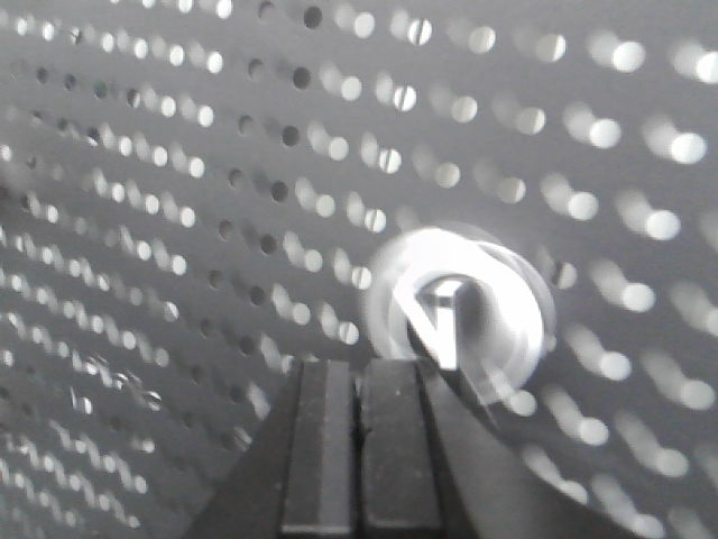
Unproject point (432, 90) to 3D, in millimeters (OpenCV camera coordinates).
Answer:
(20, -43, 148)

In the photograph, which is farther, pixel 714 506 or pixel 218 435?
pixel 218 435

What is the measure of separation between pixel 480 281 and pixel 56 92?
0.548ft

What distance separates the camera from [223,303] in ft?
0.597

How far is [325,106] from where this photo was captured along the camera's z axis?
6.23 inches

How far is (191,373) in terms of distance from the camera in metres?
0.189

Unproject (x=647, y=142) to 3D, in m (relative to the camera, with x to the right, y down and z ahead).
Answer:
(0.067, -0.026, 0.130)

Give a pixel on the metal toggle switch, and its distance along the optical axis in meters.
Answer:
(450, 314), 0.134 meters

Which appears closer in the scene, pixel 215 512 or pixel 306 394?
pixel 215 512

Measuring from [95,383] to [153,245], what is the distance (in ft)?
0.200

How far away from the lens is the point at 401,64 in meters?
0.150

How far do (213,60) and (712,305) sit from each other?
0.151 metres

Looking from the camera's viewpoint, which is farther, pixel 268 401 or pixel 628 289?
pixel 268 401

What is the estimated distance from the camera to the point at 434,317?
5.51 inches

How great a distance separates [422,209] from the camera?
15.4 centimetres

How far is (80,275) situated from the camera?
20.7 centimetres

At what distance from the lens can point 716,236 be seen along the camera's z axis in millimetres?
126

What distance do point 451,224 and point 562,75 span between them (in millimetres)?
45
